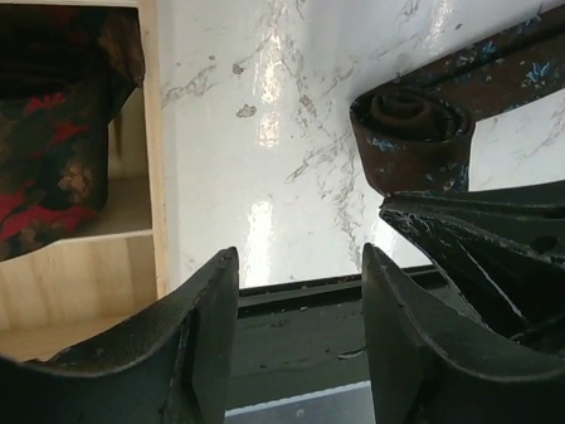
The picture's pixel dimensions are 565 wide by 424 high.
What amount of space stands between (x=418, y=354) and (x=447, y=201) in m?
0.145

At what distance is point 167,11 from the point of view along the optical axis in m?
0.227

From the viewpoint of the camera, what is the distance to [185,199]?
0.295m

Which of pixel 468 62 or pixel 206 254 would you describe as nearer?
pixel 468 62

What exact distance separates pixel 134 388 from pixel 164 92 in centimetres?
21.2

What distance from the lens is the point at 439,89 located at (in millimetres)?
283

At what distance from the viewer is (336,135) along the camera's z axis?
0.295 m

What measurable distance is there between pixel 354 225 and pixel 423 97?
111 millimetres

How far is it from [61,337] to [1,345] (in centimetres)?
3.3

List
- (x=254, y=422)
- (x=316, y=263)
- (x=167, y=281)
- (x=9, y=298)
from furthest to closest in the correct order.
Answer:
1. (x=254, y=422)
2. (x=316, y=263)
3. (x=9, y=298)
4. (x=167, y=281)

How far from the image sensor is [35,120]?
0.574 ft

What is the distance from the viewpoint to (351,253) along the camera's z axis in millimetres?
363

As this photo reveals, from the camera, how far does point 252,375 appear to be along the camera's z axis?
0.417 metres

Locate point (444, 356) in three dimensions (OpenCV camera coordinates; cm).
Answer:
(2.3, 2.1, 7.0)

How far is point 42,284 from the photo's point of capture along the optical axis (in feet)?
0.991

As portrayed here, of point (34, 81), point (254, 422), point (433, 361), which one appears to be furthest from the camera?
point (254, 422)

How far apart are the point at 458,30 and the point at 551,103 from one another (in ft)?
0.339

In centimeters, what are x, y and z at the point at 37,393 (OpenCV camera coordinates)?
(-2.2, 1.6, 4.5)

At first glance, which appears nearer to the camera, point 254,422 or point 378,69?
point 378,69

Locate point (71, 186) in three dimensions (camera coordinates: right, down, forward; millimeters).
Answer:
(-87, -10, 206)

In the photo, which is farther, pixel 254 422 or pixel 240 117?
pixel 254 422

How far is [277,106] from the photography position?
10.73 inches

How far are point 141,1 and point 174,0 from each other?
0.179 feet
